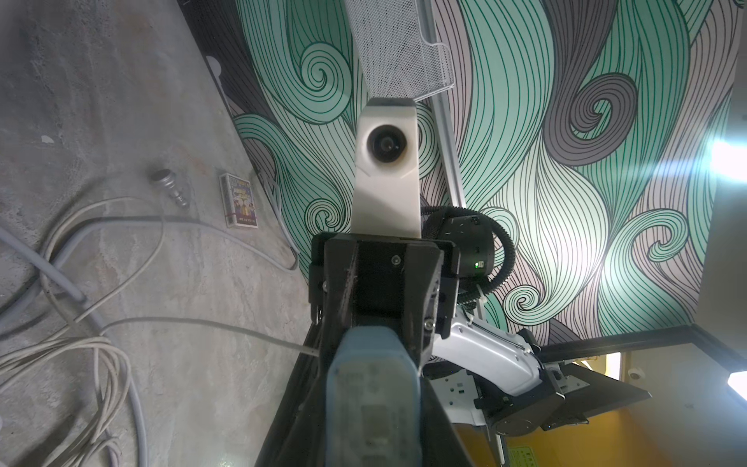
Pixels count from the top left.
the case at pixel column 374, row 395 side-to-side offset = Right by 0.002m.
